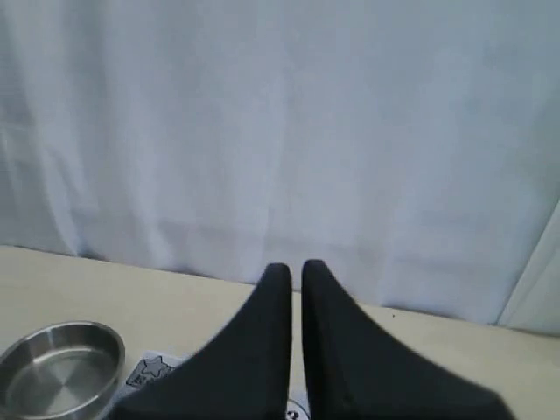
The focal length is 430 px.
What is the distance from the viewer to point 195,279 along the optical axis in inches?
35.62

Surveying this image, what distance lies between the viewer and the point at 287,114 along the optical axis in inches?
28.27

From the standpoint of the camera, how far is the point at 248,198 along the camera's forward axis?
80.5 centimetres

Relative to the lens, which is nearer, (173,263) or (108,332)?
(108,332)

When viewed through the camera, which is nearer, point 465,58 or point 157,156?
point 465,58

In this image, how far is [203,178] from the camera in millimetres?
801

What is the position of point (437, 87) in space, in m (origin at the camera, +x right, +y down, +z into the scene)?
(0.241, -0.161, 0.660)

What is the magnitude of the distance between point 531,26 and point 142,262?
810 millimetres

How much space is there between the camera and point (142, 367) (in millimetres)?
695

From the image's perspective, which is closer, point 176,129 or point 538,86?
point 538,86

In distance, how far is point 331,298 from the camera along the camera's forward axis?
92mm

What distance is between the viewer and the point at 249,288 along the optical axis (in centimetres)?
89.0

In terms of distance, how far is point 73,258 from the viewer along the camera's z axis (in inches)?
36.89

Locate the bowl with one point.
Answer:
(61, 367)

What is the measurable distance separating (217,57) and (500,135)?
0.46m

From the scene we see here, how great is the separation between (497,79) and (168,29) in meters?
0.51

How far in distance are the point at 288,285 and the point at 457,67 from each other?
0.64m

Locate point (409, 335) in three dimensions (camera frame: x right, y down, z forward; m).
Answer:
(0.240, 0.264, 0.804)
